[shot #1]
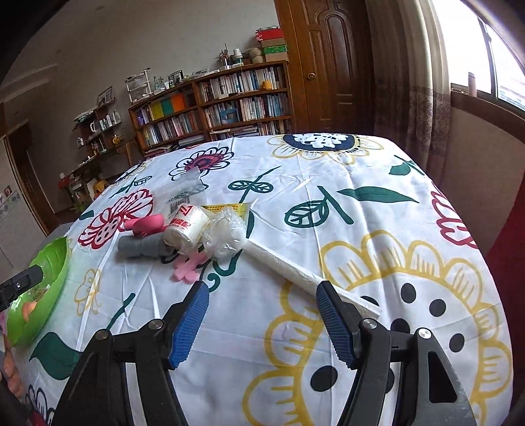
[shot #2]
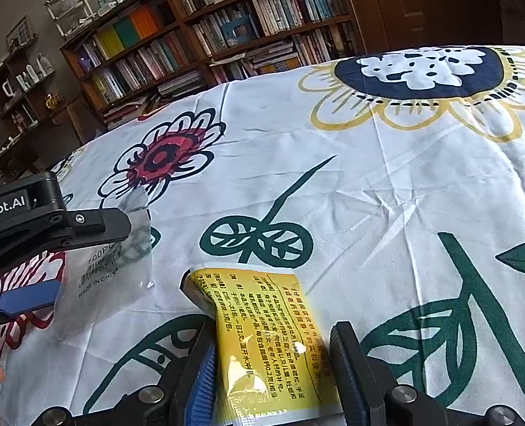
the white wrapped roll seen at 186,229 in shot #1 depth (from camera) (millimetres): 183
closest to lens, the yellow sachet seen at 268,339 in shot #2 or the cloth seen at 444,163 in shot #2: yellow sachet
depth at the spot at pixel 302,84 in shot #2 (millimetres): 300
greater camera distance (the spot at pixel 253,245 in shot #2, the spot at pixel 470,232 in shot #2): spot at pixel 253,245 in shot #2
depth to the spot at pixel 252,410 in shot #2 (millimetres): 90
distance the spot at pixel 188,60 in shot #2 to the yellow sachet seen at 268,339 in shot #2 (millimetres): 1844
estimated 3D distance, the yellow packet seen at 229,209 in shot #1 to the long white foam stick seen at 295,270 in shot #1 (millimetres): 87
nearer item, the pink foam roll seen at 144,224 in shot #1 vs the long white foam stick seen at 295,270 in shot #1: long white foam stick
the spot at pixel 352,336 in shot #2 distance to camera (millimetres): 100
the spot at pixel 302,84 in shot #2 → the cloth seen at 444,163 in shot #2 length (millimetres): 174
